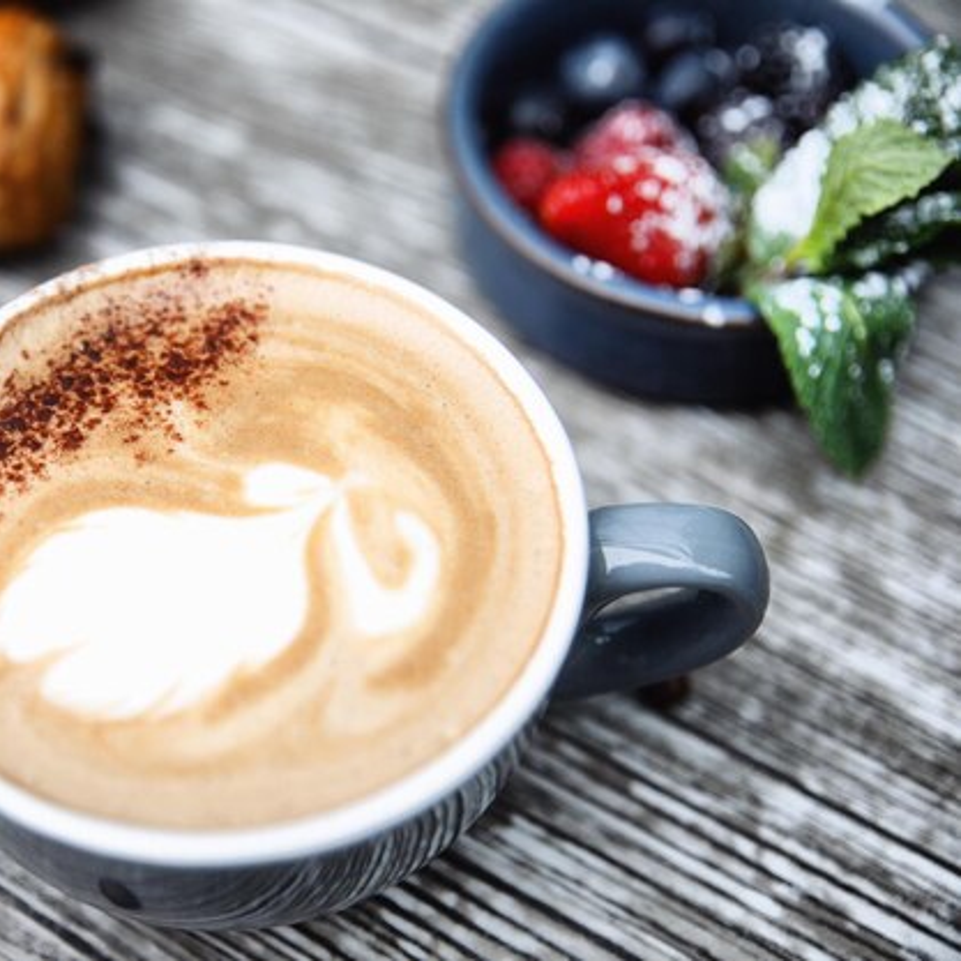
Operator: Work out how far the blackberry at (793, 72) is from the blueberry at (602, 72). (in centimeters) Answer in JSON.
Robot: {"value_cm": 3.5}
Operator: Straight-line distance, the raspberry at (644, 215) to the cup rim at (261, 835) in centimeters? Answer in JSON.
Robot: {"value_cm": 14.6}
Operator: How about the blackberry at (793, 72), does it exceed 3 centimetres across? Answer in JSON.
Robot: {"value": false}
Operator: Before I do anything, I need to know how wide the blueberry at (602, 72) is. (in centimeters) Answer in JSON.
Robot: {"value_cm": 1.6}
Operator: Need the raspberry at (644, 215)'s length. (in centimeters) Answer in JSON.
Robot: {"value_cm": 3.3}
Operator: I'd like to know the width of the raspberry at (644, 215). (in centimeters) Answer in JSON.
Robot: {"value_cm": 2.3}
